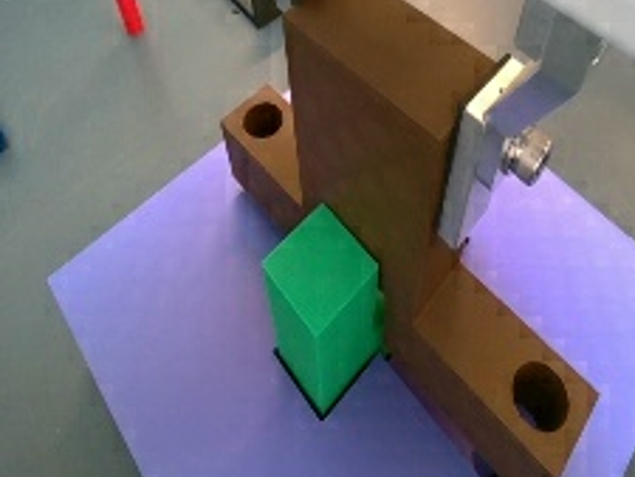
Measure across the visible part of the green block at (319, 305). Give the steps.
True size ≈ 5.9 cm
Opposite edges: (272, 251), (367, 360)
Size in pixels = sqrt((367 - 272)^2 + (360 - 251)^2) = 145 px
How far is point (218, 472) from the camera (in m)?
0.18
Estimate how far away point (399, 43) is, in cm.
13.3
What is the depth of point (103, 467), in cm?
22.6
